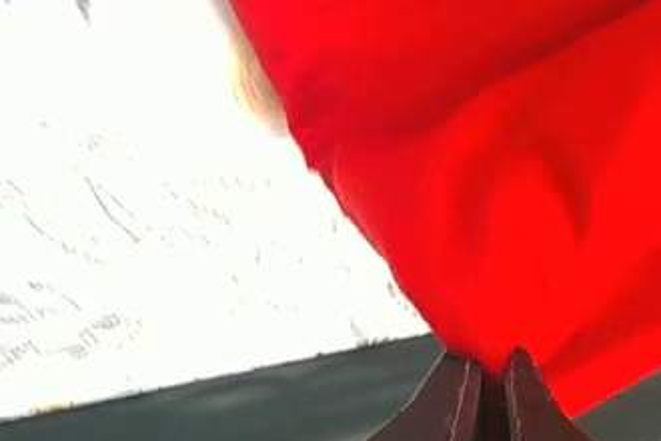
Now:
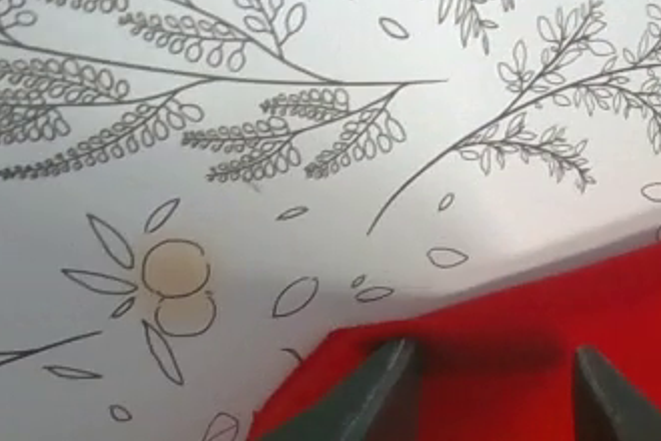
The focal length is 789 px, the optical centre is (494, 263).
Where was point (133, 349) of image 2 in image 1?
out of view
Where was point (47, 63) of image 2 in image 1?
out of view
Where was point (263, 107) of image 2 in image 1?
out of view
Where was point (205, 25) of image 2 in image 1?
out of view
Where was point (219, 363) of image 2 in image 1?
out of view
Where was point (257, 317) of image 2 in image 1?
out of view
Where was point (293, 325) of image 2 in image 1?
out of view
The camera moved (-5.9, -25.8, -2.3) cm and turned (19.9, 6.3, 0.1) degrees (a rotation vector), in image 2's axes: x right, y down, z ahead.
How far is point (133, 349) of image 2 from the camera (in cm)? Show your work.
In image 1: out of view, so can't triangulate
Depth by eye ≈ 12.8 cm
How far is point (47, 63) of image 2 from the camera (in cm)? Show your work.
In image 1: out of view, so can't triangulate
Depth by eye ≈ 11.0 cm
